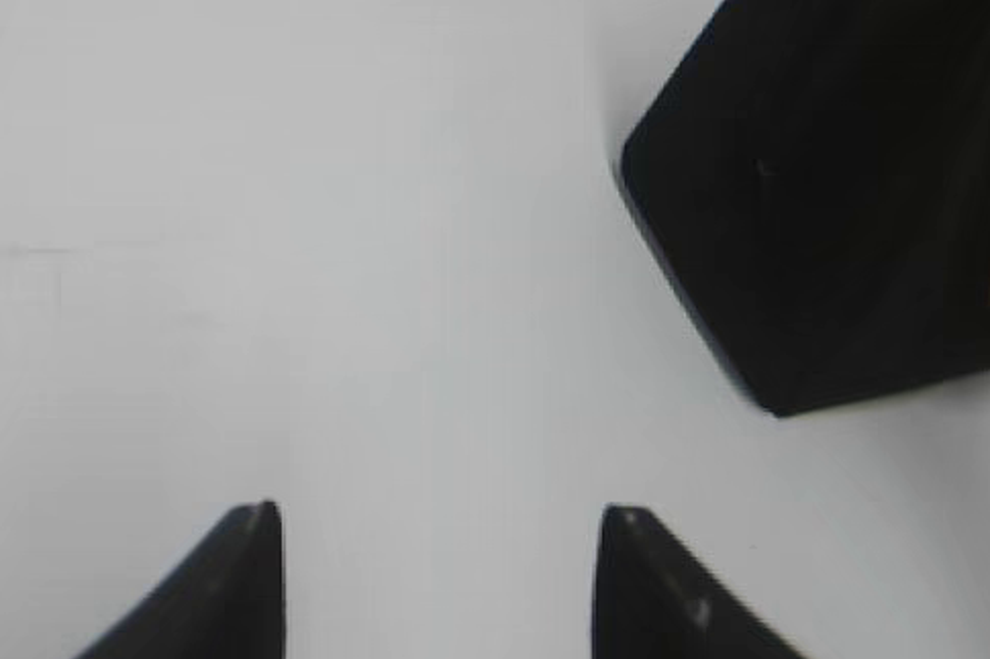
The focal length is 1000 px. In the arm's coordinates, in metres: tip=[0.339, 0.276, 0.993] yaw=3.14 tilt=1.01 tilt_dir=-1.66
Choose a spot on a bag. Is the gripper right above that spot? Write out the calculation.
Bag: at (850, 176)
Spot straight below the gripper: below the picture
Error right in the picture ≈ 0.171 m
Error up in the picture ≈ 0.216 m
Picture right, in the arm's axes = (cos(yaw), sin(yaw)) = (cos(3.14), sin(3.14)) = (-1.000, 0.002)
Picture up, in the arm's axes = (-sin(yaw), cos(yaw)) = (-0.002, -1.000)
Move = error right × picture right + error up × picture up = 0.171 × (-1.000, 0.002) + 0.216 × (-0.002, -1.000) = (-0.171, -0.216) m
New position = tip + move = (0.339, 0.276) + (-0.171, -0.216) = (0.168, 0.060) m
Length of the move = √((-0.171)² + (-0.216)²) = 0.275 m
Lined up (within 0.02 m)? 0.275 ≥ 0.02, so no
